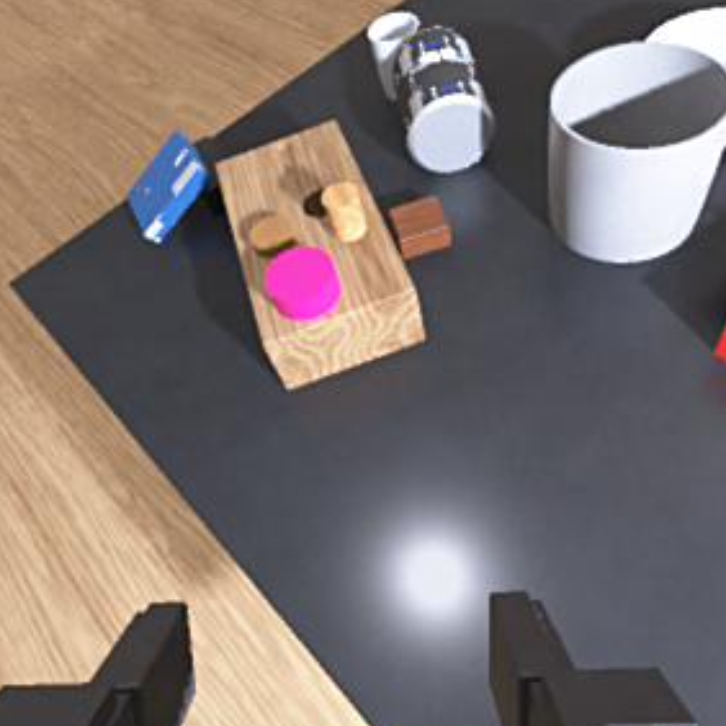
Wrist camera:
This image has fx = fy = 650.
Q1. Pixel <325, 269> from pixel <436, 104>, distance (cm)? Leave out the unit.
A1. 18.9

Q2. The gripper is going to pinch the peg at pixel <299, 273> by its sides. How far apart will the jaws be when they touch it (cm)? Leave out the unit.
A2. 4.9

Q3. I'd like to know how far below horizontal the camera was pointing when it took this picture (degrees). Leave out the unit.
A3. 54

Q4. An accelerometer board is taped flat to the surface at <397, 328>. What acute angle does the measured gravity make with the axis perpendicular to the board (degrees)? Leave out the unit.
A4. 90

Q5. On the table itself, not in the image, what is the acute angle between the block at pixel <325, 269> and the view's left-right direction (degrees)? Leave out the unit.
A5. 73

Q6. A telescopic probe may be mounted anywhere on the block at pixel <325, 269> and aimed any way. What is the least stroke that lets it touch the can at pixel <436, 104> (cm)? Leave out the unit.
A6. 5.0

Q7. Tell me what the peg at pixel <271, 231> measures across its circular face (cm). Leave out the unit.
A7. 3.4

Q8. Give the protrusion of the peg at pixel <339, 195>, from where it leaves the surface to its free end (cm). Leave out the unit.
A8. 3.2

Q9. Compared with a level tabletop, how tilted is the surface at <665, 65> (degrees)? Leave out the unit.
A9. 90

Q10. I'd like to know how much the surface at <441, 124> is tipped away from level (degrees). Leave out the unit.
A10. 89

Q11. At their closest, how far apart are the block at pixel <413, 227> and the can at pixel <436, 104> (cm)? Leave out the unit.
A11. 4.4

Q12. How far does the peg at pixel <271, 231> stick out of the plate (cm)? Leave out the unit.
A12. 1.1

